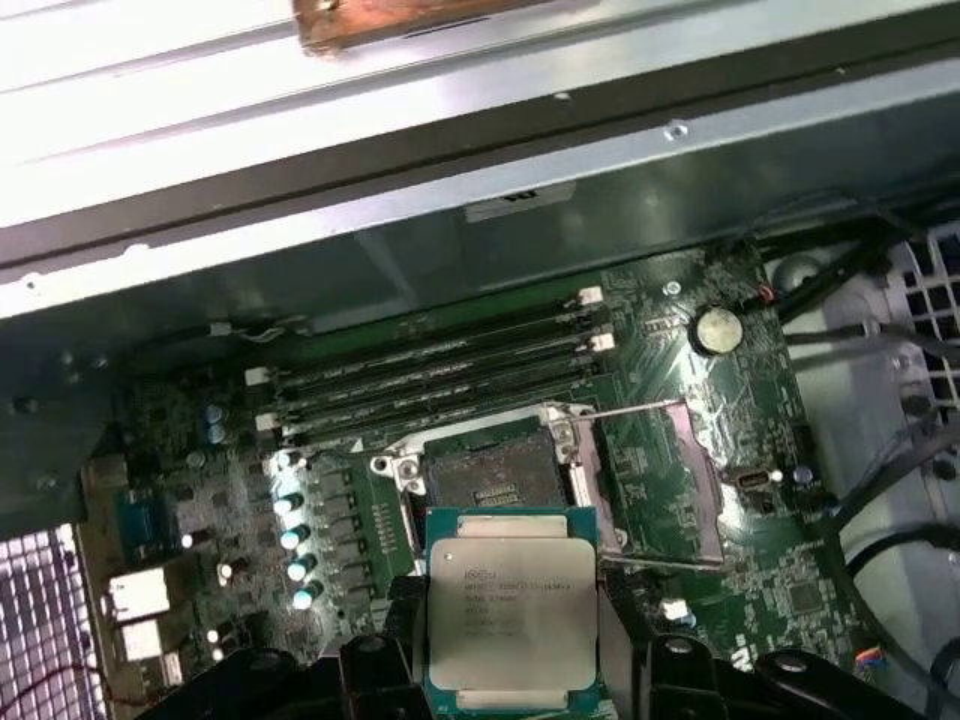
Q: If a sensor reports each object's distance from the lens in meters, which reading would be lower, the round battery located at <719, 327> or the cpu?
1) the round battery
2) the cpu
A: 2) the cpu
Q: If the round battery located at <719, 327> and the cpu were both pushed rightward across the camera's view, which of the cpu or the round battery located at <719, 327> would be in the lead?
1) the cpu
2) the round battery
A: 2) the round battery
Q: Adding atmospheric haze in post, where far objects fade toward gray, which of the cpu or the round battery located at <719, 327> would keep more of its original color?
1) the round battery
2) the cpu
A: 2) the cpu
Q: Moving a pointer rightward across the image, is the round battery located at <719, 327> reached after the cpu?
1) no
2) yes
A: 2) yes
